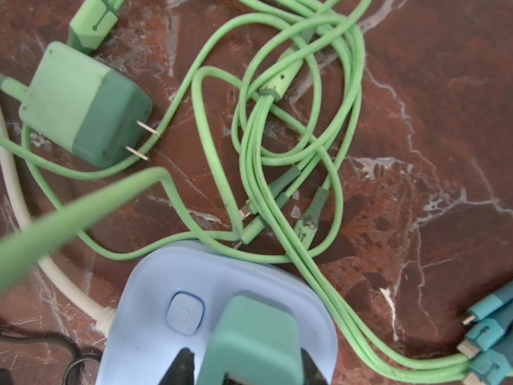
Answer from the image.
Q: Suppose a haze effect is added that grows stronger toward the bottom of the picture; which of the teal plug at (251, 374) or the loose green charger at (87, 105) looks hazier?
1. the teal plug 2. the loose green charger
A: 1
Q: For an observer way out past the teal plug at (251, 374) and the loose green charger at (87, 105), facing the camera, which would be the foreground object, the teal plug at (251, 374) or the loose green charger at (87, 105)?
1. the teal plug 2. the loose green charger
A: 2
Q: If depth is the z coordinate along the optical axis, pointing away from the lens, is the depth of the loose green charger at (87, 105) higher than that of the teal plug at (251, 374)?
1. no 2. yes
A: 2
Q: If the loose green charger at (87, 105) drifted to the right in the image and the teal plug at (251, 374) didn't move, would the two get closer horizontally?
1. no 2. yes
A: 2
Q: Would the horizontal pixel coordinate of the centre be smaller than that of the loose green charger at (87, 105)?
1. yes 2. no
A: 2
